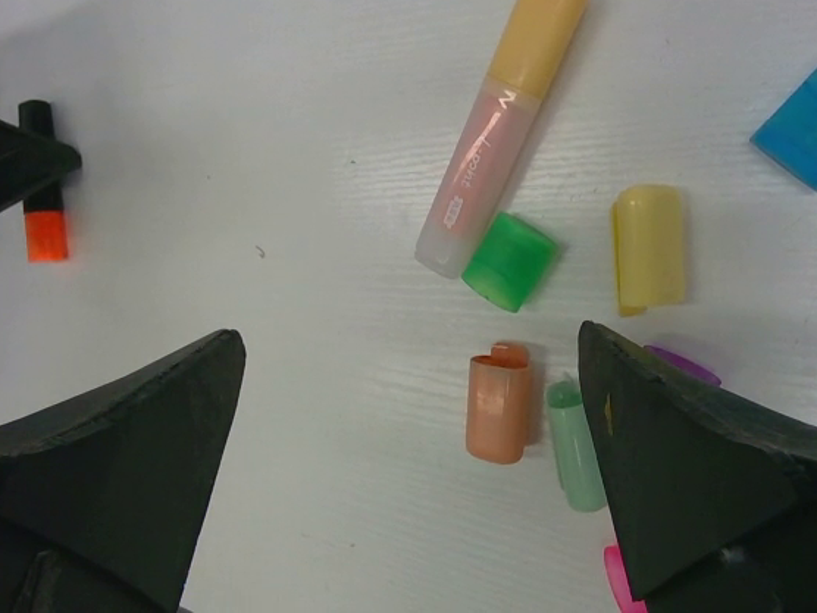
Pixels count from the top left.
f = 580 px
the orange cap at 500,377 longest dimension = 0.046 m.
estimated width of the orange cap at 500,377 = 0.024 m.
gripper opening for the green cap at 516,253 = 0.026 m.
direct distance the yellow cap at 551,2–the orange cap at 500,377 = 0.134 m.
